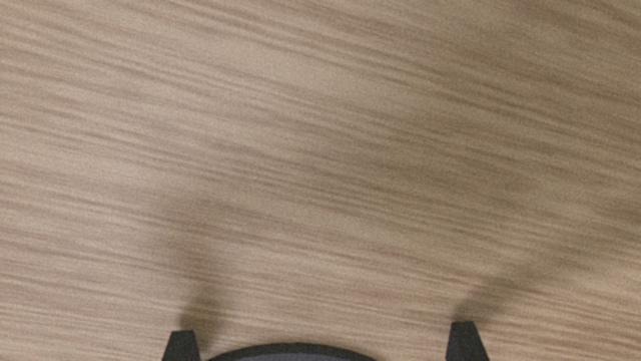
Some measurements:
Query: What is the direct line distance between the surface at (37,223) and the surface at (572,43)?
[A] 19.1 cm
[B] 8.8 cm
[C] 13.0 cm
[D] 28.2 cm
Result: [C]
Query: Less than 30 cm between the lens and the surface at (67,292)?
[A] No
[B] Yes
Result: [B]
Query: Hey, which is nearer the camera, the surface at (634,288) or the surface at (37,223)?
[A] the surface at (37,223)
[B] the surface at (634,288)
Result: [A]
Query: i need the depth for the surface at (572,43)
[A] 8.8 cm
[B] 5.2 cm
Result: [A]
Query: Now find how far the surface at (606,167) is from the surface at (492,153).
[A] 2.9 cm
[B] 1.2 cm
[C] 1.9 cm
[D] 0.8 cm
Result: [A]
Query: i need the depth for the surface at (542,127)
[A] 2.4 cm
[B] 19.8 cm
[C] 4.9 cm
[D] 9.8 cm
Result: [D]
